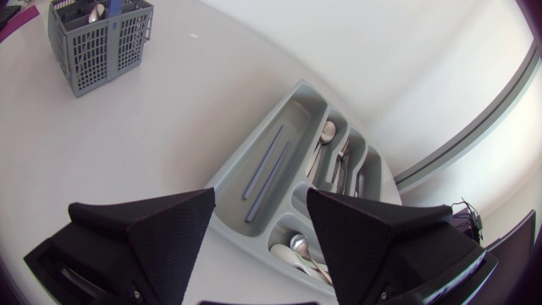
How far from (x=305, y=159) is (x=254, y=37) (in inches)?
19.37

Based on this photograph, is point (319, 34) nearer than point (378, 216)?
No

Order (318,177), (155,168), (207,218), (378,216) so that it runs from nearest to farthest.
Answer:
(378,216), (207,218), (155,168), (318,177)

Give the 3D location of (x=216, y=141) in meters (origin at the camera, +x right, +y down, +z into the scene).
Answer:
(-0.070, -0.003, 0.283)

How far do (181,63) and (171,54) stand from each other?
3.6cm

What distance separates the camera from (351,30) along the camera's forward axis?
513mm

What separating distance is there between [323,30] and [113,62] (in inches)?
23.92

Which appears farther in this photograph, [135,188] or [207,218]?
[135,188]

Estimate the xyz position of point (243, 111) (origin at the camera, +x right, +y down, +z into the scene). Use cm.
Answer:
(-3.6, -5.8, 34.8)

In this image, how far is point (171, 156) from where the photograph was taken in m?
0.233

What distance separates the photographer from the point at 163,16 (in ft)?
1.348

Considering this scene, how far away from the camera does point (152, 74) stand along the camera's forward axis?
11.30 inches

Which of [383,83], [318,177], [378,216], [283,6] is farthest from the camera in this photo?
[383,83]

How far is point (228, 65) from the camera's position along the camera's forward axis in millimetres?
409

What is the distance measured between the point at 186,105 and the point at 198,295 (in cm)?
27.1

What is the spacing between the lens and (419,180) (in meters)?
0.464

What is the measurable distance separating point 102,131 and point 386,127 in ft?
2.865

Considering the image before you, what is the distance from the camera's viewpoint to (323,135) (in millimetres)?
404

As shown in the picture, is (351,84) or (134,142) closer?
(134,142)

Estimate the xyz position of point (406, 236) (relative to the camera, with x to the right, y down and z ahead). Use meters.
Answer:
(0.041, 0.027, 0.038)

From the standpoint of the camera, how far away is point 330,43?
56.9 centimetres

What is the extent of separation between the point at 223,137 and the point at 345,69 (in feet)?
1.765

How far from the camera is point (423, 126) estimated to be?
0.598 m
